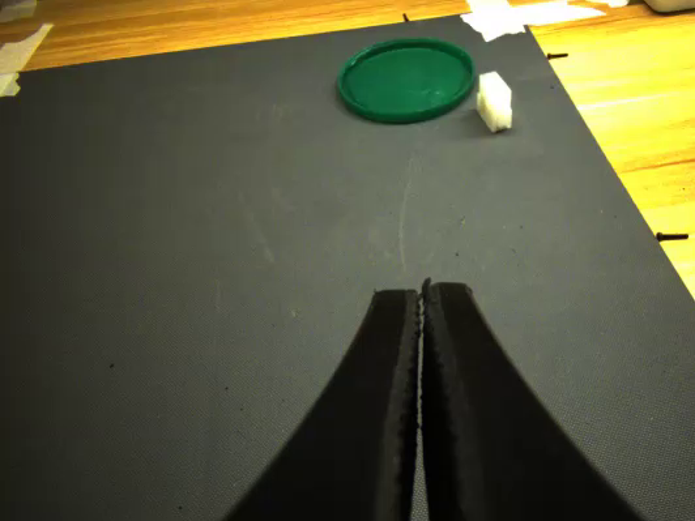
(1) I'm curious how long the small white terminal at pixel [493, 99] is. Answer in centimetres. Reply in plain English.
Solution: The estimated length of the small white terminal at pixel [493, 99] is 3.0cm.
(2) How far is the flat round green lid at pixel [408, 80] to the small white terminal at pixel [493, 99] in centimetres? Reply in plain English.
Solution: The distance of the flat round green lid at pixel [408, 80] from the small white terminal at pixel [493, 99] is about 6.6cm.
